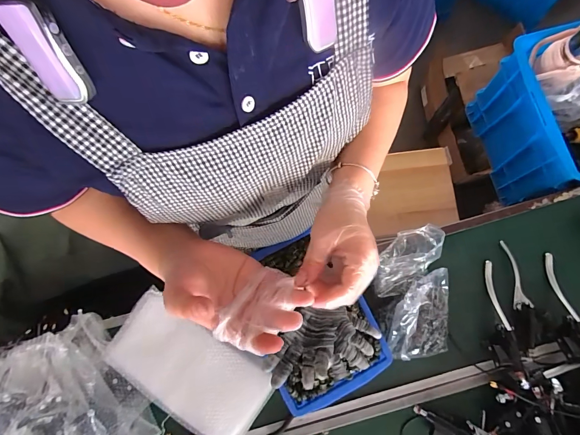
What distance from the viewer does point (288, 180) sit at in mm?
330

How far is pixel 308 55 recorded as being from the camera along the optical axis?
0.794ft

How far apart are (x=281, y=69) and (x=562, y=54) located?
797 mm

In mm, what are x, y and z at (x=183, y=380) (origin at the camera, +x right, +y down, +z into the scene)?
(-194, 301, 602)

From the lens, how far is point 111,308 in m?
1.09

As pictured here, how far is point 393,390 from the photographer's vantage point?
64.8 centimetres

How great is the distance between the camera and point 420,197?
3.097 feet

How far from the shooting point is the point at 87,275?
107.3 cm

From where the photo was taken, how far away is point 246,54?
8.83 inches

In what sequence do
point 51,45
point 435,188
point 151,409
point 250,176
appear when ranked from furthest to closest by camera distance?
point 435,188 > point 151,409 > point 250,176 > point 51,45

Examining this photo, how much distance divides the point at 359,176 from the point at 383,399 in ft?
1.76

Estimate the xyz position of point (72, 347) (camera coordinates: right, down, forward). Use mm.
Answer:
(-421, 253, 655)

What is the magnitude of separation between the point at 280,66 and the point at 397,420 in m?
0.69

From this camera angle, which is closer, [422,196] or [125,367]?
[125,367]

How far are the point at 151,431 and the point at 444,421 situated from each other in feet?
1.86

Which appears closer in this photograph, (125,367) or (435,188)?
(125,367)

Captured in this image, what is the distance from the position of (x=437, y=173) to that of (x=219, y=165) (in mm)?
837

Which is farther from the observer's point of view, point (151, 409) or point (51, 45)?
point (151, 409)

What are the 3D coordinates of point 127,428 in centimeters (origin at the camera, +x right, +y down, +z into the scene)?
(-30.4, 39.9, 62.6)

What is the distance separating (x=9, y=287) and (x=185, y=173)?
93.8 cm

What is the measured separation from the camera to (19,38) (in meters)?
0.17

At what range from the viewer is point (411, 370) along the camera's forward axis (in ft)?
2.15

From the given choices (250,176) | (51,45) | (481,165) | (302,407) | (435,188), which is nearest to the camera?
(51,45)
